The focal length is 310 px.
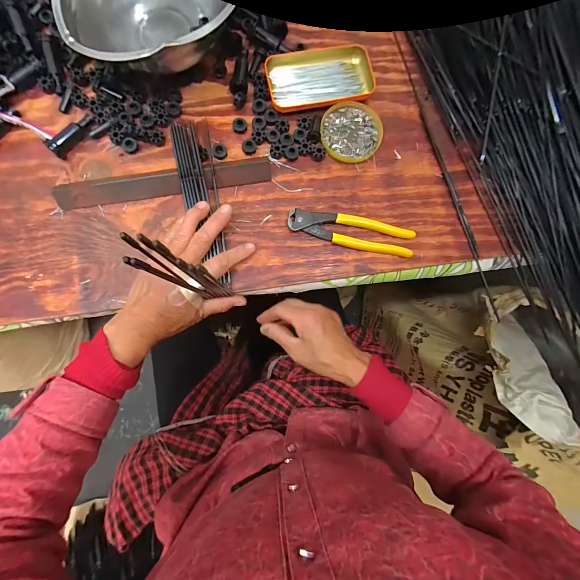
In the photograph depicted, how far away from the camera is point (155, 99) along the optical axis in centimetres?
41.8

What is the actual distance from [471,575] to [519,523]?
12.2cm

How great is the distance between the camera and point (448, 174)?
43.3cm

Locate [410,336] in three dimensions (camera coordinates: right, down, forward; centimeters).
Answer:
(32.2, 12.4, 83.6)

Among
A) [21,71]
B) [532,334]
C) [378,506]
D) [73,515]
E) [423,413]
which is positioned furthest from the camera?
[73,515]

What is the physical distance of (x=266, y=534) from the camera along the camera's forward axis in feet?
0.762

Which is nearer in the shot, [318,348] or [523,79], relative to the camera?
[318,348]

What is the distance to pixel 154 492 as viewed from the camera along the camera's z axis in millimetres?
455

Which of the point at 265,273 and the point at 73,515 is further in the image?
the point at 73,515

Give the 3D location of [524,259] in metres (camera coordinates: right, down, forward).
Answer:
(0.327, -0.042, 0.434)

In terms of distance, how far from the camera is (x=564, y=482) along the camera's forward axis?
572mm

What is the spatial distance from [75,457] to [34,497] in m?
0.037

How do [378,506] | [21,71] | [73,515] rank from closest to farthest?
1. [378,506]
2. [21,71]
3. [73,515]

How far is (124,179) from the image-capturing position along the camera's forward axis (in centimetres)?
39.3

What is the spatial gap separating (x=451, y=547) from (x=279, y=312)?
27.5 cm

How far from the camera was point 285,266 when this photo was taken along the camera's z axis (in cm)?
40.4

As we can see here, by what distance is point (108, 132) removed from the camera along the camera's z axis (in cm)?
40.5

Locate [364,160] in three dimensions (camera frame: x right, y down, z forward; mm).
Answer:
(103, -178, 429)

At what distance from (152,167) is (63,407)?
295mm

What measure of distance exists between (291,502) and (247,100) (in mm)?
476

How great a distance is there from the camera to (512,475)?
32.0 cm

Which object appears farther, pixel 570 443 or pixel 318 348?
pixel 570 443

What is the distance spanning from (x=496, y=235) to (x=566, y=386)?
0.493 m
